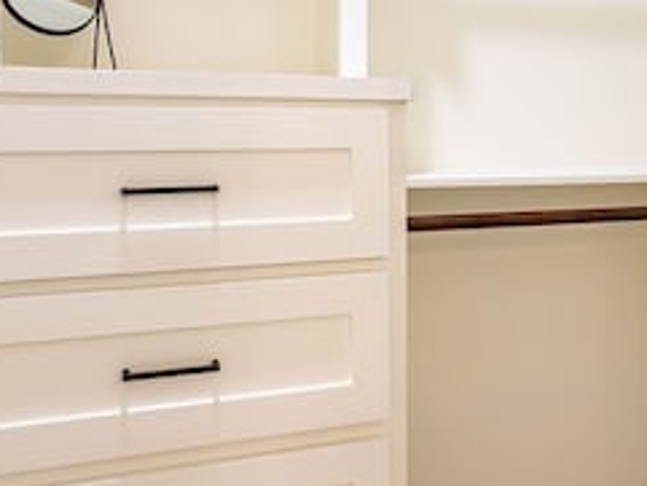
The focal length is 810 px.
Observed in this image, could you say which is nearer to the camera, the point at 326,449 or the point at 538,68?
the point at 326,449

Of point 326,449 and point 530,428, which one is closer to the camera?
point 326,449

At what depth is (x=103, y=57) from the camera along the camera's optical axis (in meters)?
1.53

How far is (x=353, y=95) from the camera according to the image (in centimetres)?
120

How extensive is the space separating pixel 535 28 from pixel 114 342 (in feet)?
3.93

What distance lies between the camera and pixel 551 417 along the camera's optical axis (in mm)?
1966

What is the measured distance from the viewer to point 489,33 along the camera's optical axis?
1791 millimetres

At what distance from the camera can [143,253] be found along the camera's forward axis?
45.4 inches

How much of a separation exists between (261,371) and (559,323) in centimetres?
97

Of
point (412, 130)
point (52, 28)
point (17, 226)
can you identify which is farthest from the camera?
point (412, 130)

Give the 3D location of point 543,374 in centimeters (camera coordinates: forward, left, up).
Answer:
(195, -53, -31)

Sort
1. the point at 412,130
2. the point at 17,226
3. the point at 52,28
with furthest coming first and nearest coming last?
1. the point at 412,130
2. the point at 52,28
3. the point at 17,226

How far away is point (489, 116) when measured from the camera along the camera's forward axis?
5.97ft

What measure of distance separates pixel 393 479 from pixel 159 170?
589 millimetres

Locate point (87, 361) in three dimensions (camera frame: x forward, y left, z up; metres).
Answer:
(1.16, 0.31, -0.15)

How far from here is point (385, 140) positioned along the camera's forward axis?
123cm

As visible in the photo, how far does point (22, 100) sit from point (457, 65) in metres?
1.01

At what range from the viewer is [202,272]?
1179mm

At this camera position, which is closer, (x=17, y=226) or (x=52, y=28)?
(x=17, y=226)

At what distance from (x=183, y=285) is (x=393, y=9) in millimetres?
851

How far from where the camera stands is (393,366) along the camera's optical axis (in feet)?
4.22

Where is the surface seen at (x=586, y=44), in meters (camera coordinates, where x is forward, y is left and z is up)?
(1.86, -0.64, 0.48)

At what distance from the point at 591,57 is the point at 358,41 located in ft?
2.55
